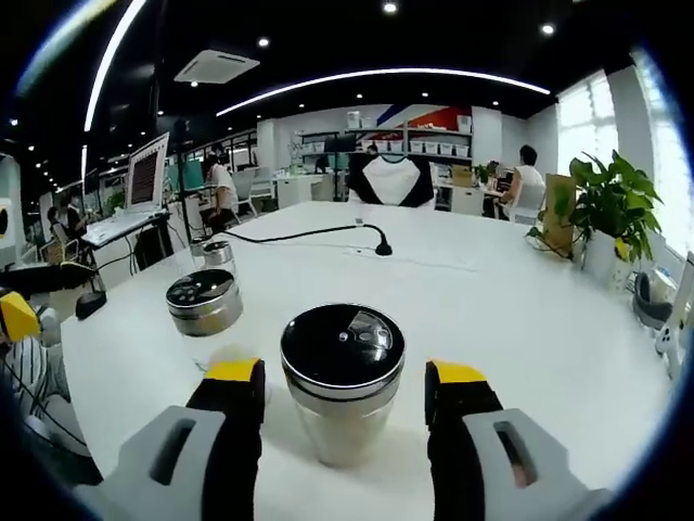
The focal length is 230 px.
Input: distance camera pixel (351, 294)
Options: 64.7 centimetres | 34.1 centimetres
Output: 34.1 centimetres
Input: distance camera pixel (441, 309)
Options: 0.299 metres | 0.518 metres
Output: 0.299 metres
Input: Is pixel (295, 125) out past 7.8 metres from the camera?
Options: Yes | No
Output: No
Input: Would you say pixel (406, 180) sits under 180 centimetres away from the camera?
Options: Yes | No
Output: Yes
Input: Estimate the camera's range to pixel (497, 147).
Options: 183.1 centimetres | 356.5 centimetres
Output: 356.5 centimetres
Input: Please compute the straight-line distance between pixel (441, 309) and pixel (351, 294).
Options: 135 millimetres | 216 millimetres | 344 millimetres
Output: 135 millimetres
